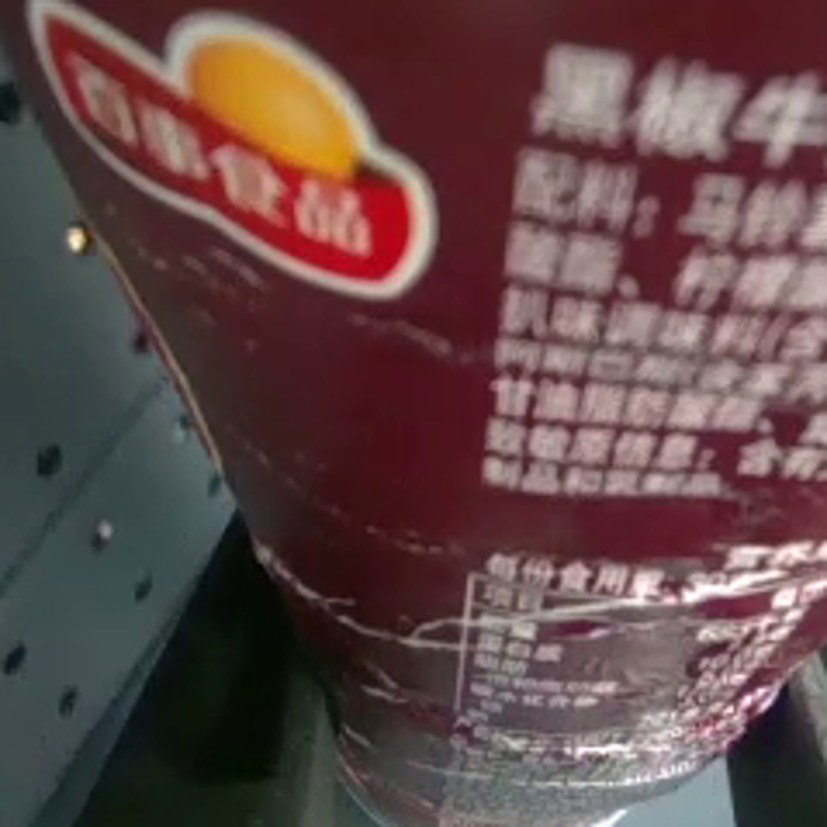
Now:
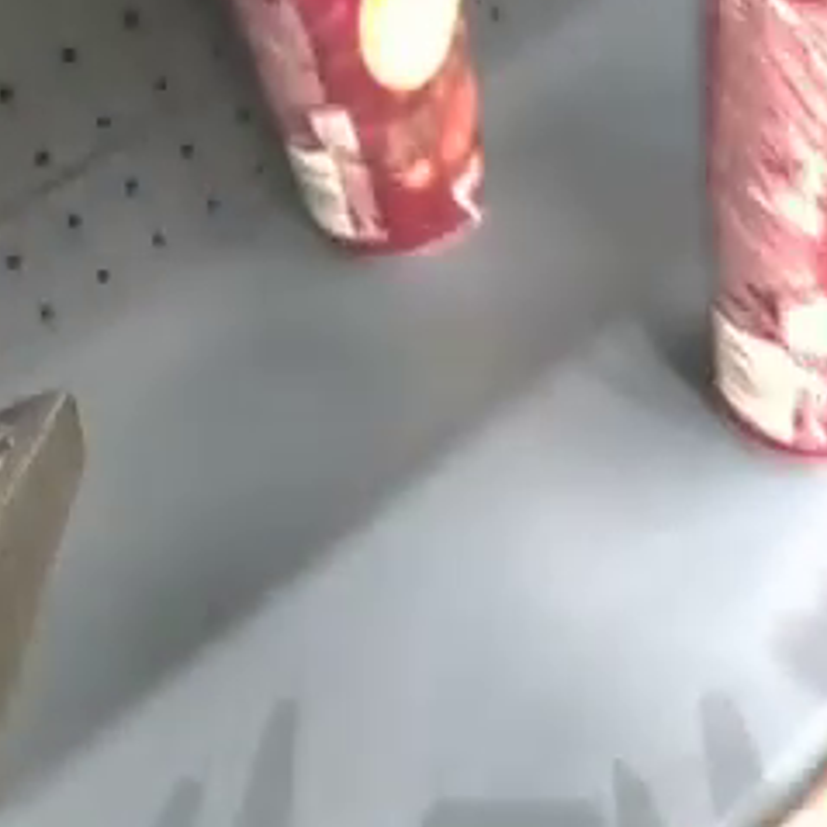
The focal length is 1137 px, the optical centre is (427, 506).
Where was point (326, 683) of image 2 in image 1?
out of view
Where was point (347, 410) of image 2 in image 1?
out of view
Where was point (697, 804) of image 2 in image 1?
out of view
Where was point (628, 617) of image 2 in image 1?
out of view
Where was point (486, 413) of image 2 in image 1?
out of view
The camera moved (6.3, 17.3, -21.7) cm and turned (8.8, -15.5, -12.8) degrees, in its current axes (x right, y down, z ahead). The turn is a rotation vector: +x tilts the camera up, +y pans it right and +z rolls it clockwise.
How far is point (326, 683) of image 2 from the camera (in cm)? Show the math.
In image 1: out of view, so can't triangulate
Estimated depth ≈ 29.9 cm
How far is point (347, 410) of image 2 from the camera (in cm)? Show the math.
In image 1: out of view, so can't triangulate
Estimated depth ≈ 36.4 cm
